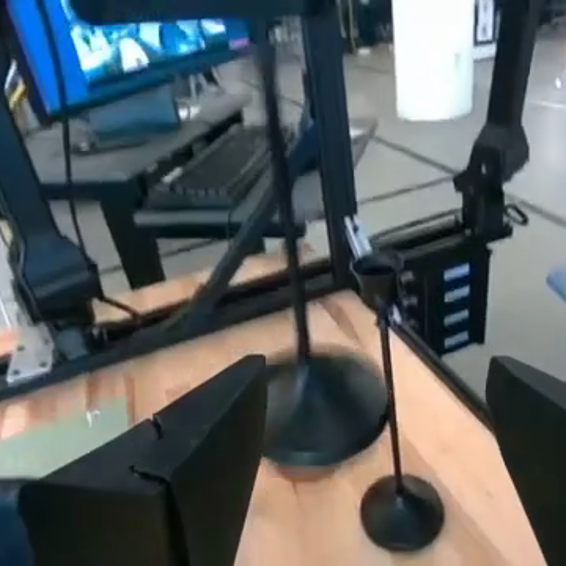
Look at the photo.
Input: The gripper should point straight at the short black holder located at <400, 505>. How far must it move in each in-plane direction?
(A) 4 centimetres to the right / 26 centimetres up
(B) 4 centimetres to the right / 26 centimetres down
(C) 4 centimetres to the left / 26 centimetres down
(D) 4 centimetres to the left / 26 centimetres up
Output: B
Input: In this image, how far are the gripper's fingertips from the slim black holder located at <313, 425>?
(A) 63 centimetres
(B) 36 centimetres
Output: B
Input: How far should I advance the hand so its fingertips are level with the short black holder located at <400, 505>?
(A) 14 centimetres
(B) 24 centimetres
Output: B
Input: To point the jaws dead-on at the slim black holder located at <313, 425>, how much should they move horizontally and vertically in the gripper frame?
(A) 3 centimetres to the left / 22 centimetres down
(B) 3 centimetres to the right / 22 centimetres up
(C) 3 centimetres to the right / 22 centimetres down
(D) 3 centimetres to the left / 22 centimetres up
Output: A
